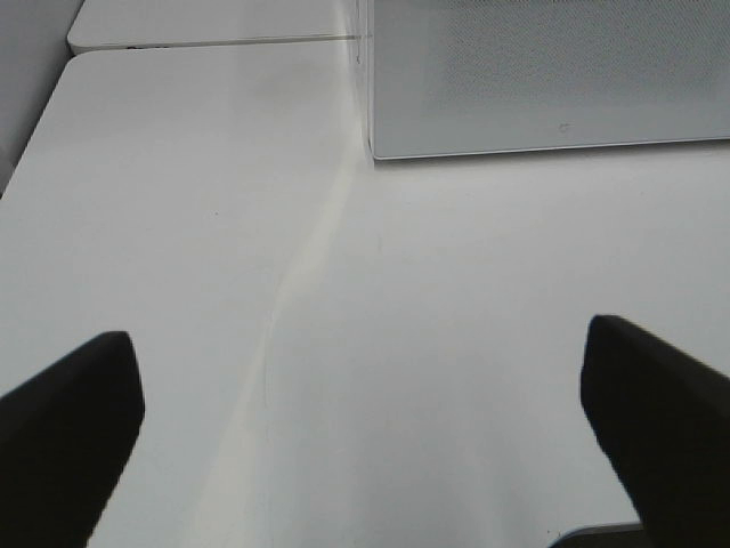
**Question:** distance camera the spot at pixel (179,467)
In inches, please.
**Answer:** around 14.1 inches

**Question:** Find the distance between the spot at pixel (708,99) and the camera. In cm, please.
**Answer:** around 50.9 centimetres

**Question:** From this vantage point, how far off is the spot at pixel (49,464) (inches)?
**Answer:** around 3.5 inches

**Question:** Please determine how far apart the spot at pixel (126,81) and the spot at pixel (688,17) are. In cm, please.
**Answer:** around 56.8 centimetres

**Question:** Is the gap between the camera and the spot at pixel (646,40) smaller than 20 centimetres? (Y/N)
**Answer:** N

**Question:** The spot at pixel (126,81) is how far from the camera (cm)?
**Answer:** around 65.4 centimetres

